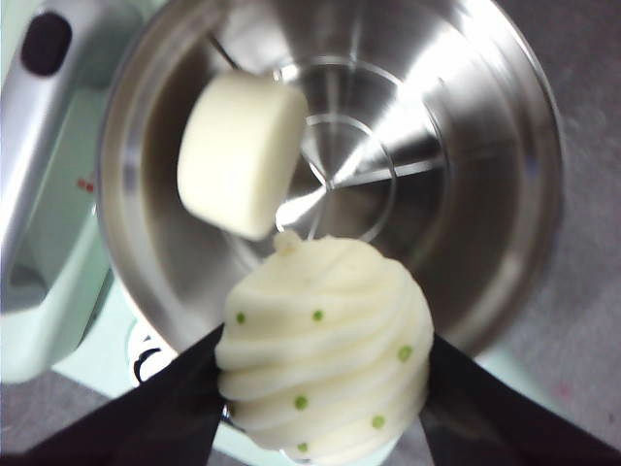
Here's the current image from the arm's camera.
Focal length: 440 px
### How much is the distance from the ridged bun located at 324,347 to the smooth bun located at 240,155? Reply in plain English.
Around 0.086 m.

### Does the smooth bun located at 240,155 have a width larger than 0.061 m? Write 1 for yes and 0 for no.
0

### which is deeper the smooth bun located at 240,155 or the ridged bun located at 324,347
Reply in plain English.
The smooth bun is deeper.

